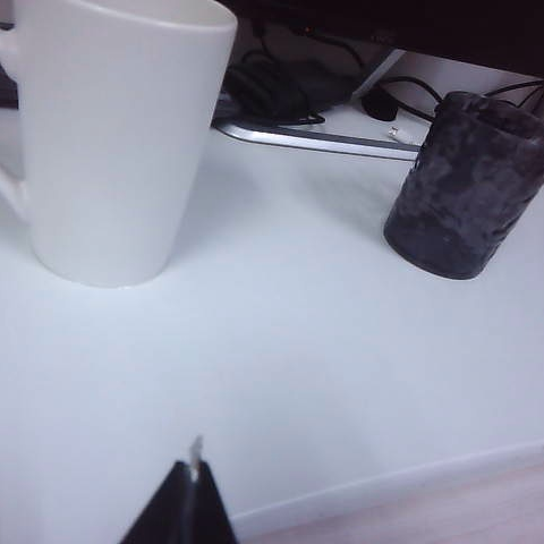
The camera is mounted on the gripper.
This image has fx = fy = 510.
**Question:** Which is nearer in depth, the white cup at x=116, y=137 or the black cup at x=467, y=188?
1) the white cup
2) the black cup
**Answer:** 1) the white cup

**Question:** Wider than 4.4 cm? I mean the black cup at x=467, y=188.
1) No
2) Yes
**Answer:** 2) Yes

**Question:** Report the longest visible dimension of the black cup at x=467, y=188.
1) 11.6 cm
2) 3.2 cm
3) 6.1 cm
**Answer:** 1) 11.6 cm

